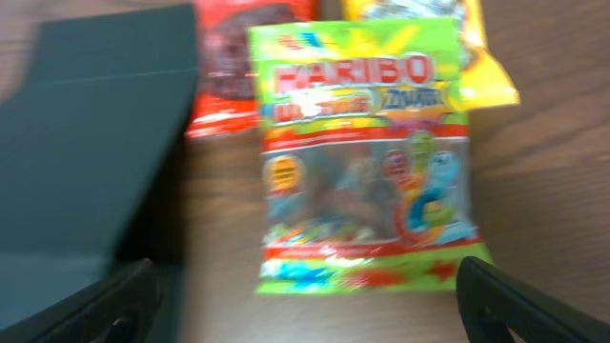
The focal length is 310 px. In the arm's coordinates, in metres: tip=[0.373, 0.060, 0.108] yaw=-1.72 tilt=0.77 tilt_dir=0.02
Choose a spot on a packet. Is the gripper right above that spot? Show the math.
Packet: pixel (365, 123)
Going straight down, the gripper lands at: (329, 279)
Error right in the picture ≈ 0.028 m
Error up in the picture ≈ 0.099 m
Picture right, in the arm's axes = (cos(yaw), sin(yaw)) = (cos(-1.72), sin(-1.72)) = (-0.149, -0.989)
Picture up, in the arm's axes = (-sin(yaw), cos(yaw)) = (0.989, -0.149)
Move = error right × picture right + error up × picture up = 0.028 × (-0.149, -0.989) + 0.099 × (0.989, -0.149) = (0.094, -0.042) m
Goal = tip + move = (0.373, 0.060) + (0.094, -0.042) = (0.467, 0.018) m
Distance to move = √(0.094² + (-0.042)²) = 0.103 m
Lined up (within 0.02 m)? 0.103 ≥ 0.02, so no
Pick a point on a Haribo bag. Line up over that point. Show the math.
Haribo bag: pixel (225, 115)
Going straight down, the gripper lands at: (329, 279)
Error right in the picture ≈ -0.079 m
Error up in the picture ≈ 0.119 m
Picture right, in the arm's axes = (cos(yaw), sin(yaw)) = (cos(-1.72), sin(-1.72)) = (-0.149, -0.989)
Picture up, in the arm's axes = (-sin(yaw), cos(yaw)) = (0.989, -0.149)
Move = error right × picture right + error up × picture up = -0.079 × (-0.149, -0.989) + 0.119 × (0.989, -0.149) = (0.129, 0.060) m
Goal = tip + move = (0.373, 0.060) + (0.129, 0.060) = (0.502, 0.120) m
Distance to move = √(0.129² + 0.060²) = 0.142 m
Lined up before moving (within 0.02 m)? 0.142 ≥ 0.02, so no
